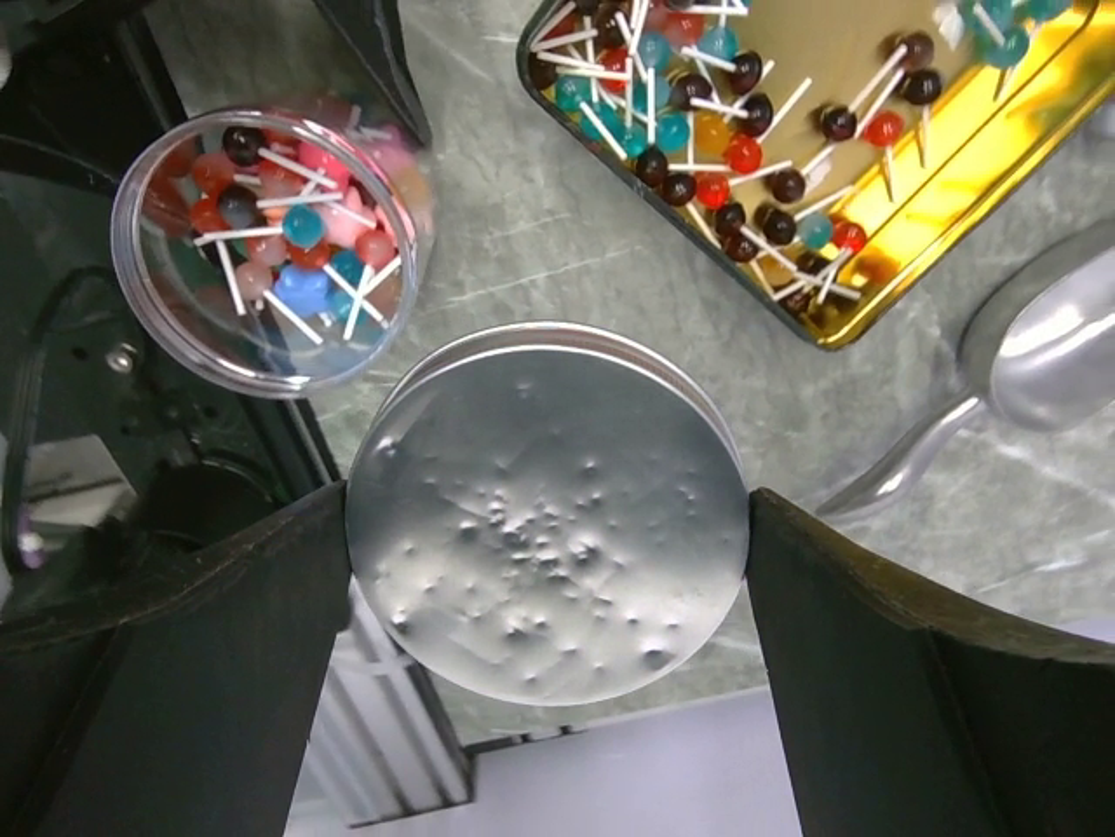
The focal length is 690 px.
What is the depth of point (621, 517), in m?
0.136
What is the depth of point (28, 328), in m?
0.292
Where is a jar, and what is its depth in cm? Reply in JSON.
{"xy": [265, 218], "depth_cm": 23.8}
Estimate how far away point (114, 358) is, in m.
0.299
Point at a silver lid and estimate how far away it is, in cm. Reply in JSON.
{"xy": [547, 496], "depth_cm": 13.5}
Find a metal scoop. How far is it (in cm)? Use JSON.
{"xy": [1039, 340], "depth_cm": 32.4}
